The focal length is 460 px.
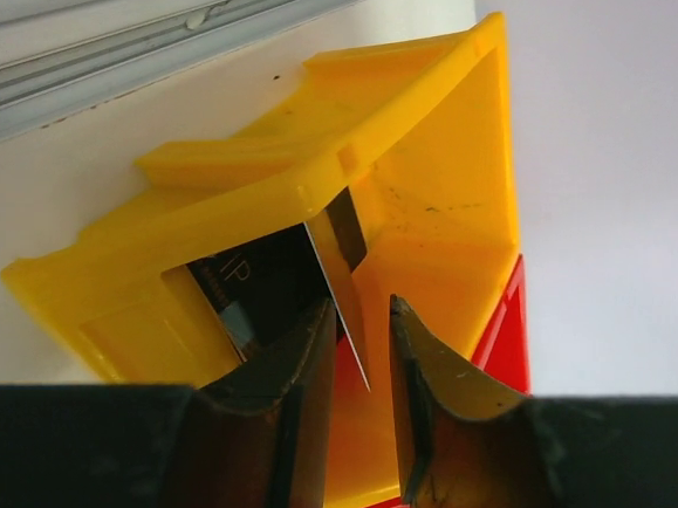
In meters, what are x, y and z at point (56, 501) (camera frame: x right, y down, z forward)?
(-0.018, 0.016, 0.030)

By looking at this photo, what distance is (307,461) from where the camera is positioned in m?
0.081

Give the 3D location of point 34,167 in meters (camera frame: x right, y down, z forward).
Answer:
(-0.079, -0.022, 0.121)

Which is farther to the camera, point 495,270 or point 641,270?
point 641,270

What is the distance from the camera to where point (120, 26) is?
0.463 ft

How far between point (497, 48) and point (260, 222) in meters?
0.132

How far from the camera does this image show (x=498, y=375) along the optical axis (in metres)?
0.285

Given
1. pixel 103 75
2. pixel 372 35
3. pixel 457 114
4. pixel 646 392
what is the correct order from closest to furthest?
1. pixel 103 75
2. pixel 457 114
3. pixel 372 35
4. pixel 646 392

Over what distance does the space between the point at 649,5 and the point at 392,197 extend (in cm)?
23.8

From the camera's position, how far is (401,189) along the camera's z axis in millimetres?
242

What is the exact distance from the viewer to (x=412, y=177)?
232mm

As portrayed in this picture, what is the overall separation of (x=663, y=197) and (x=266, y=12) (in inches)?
13.82

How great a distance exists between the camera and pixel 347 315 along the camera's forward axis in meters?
0.182

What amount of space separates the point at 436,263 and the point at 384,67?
0.338 ft

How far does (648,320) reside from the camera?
0.436 m

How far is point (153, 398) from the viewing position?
0.034m

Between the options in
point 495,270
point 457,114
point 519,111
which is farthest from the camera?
point 519,111

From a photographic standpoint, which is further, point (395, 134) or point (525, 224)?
point (525, 224)

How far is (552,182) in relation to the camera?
41.0 centimetres

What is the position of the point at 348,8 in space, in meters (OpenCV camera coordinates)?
(0.005, -0.123, 0.227)

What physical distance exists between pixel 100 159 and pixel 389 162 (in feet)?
0.459

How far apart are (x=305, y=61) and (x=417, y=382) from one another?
162mm
